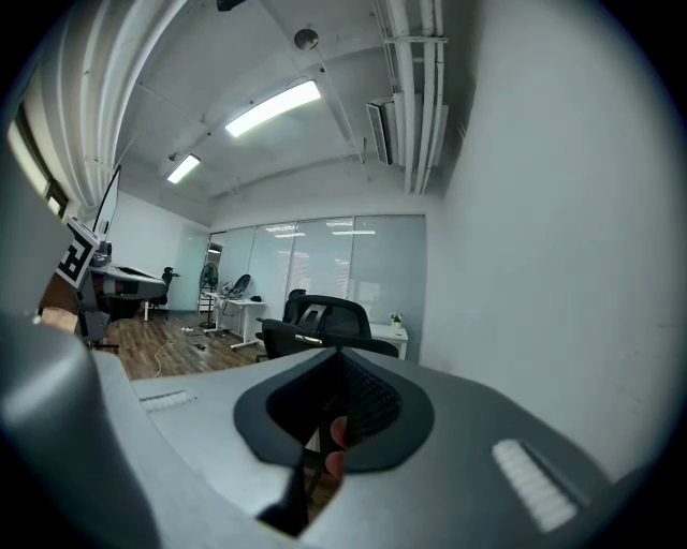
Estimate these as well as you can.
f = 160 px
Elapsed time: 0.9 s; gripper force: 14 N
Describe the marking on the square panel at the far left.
A black-and-white blocky marker pattern
Distance from the desk seen at x=384, y=334 to the chair seen at x=322, y=323? Tell me briefly.
Straight line: 1.28 meters.
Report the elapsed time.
0.9 s
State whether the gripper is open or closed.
Its tips are closed together
For this image, determine the depth of the surface at x=229, y=315. Answer in a sentence.
That's 2.87 meters.
Find how much deeper the surface at x=376, y=231 is than the surface at x=412, y=302 in this image. Answer in a sentence.
It's 0.30 meters farther away.
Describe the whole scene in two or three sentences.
The photo shows an office seen through a fisheye lens, with black chairs, white desks and a frosted glass partition at the back. Pipes and bright light panels run across the ceiling, and a plain pale wall fills the right side. A gripper with dark fingers occupies the foreground.
Relative to the camera, is the chair seen at x=322, y=323 farther off than the desk seen at x=384, y=334?
no
